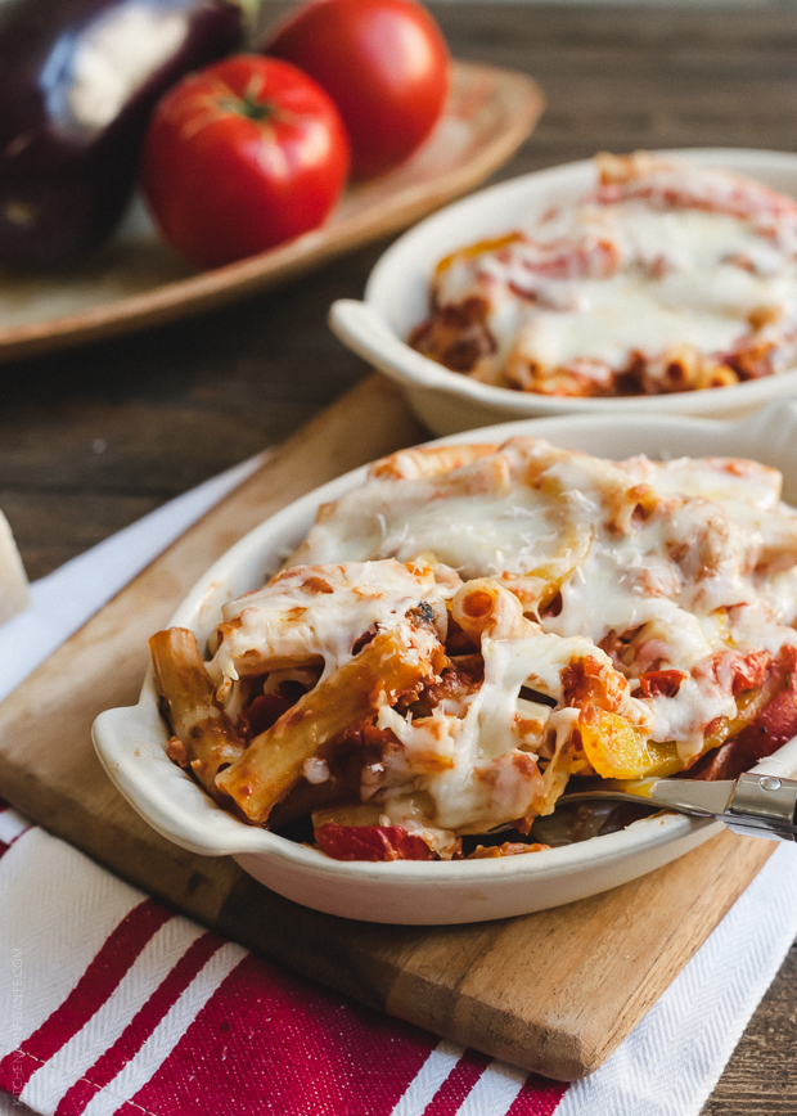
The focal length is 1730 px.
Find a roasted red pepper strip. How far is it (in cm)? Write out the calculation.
Location: (372, 842)
Edges: (315, 837), (431, 850)
Apparent size = √((431 - 315)² + (850 - 837)²) = 117 px
Physical size ≈ 2.4 cm
Depth = focal length · physical size / apparent size = 1730 · 2.4 / 117 = 35.5 cm
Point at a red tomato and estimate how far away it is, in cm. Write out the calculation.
Location: (243, 160)
Edges: (163, 234), (318, 88)
Apparent size = √((318 - 163)² + (234 - 88)²) = 213 px
Physical size ≈ 7.5 cm
Depth = focal length · physical size / apparent size = 1730 · 7.5 / 213 = 60.9 cm
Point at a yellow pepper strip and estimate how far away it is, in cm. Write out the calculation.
Location: (625, 750)
Edges: (579, 728), (679, 769)
Apparent size = √((679 - 579)² + (769 - 728)²) = 108 px
Physical size ≈ 2.3 cm
Depth = focal length · physical size / apparent size = 1730 · 2.3 / 108 = 36.8 cm
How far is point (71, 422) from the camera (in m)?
0.586
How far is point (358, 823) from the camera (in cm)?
36.7
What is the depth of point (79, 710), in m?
0.446
